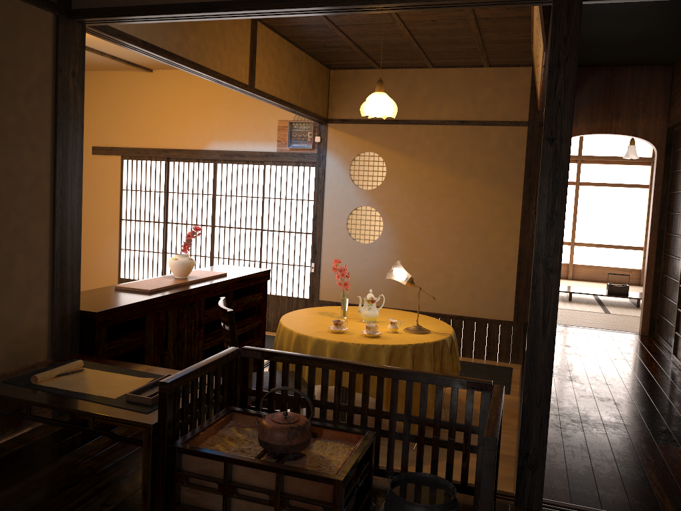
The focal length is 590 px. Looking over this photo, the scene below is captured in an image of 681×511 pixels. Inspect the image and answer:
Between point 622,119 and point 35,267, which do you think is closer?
point 35,267

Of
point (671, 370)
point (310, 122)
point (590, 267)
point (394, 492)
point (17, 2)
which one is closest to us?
point (394, 492)

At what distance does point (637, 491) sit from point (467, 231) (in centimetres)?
383

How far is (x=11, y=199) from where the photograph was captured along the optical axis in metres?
2.67

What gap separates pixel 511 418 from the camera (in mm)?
4561

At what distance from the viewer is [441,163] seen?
6247mm

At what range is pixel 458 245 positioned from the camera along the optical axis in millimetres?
6239

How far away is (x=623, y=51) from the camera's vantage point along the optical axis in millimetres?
5140

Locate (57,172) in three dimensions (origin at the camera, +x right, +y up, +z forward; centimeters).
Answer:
(-139, 32, 290)

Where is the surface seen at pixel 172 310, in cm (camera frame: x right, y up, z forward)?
(-108, -46, 379)

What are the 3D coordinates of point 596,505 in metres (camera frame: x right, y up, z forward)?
(1.05, -1.09, 2.41)

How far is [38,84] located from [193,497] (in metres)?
1.99

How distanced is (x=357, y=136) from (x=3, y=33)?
4.28 m

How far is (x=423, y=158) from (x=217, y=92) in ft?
8.54

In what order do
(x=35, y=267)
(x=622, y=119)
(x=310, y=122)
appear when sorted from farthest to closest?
1. (x=310, y=122)
2. (x=622, y=119)
3. (x=35, y=267)

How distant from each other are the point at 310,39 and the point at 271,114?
1582 mm

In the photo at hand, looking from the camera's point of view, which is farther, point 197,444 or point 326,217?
point 326,217

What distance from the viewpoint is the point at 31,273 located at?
281 centimetres

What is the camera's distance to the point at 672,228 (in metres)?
5.41

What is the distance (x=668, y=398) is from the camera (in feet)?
12.6

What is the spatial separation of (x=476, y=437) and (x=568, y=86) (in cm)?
276

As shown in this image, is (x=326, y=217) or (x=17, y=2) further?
(x=326, y=217)

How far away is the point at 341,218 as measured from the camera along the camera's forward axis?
21.7ft
